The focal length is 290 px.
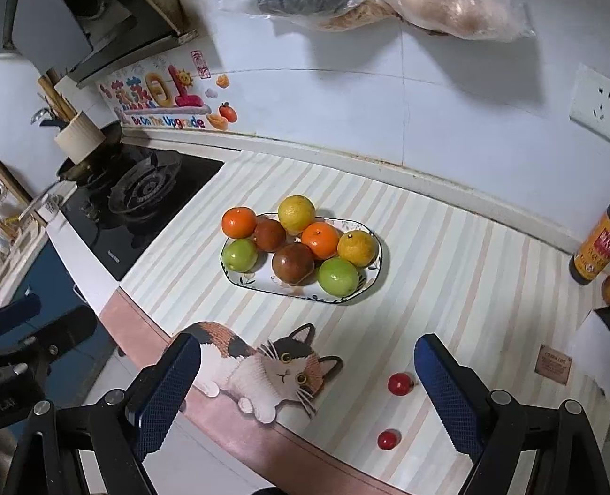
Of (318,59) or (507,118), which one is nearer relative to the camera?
(507,118)

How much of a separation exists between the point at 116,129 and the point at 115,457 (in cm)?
109.8

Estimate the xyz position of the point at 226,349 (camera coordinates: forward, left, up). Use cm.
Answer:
(42.7, 12.3, -16.0)

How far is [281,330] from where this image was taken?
1.409 ft

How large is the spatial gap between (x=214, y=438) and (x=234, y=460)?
0.84 meters

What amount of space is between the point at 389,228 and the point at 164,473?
1372mm

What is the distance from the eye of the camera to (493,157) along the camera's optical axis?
389 millimetres

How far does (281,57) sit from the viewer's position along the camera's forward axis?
456mm

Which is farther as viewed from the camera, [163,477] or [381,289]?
[163,477]

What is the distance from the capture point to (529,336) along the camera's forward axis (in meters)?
0.33

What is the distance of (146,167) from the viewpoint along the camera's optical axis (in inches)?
29.27

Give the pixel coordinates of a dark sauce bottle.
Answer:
[606,236]

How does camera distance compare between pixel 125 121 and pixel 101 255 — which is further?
pixel 125 121

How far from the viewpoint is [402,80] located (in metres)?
0.38

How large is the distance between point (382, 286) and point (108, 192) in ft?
2.92

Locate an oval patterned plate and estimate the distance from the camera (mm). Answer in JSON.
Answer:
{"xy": [376, 266], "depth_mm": 435}

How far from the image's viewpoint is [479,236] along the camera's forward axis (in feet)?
1.49

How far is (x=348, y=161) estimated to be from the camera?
58.1cm

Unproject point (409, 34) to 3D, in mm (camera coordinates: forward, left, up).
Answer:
(311, -147, 303)
